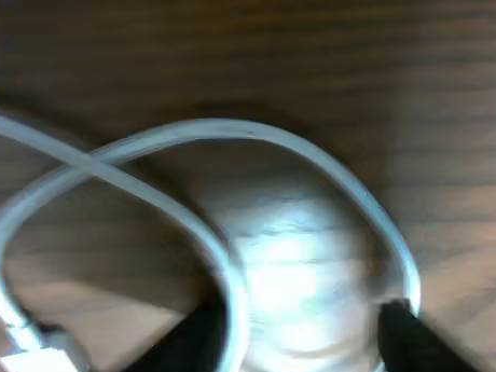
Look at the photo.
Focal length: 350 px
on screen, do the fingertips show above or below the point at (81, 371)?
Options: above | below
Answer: above
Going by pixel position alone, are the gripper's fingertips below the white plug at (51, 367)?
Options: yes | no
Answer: no
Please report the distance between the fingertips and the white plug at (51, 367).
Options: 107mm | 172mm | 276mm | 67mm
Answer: 67mm
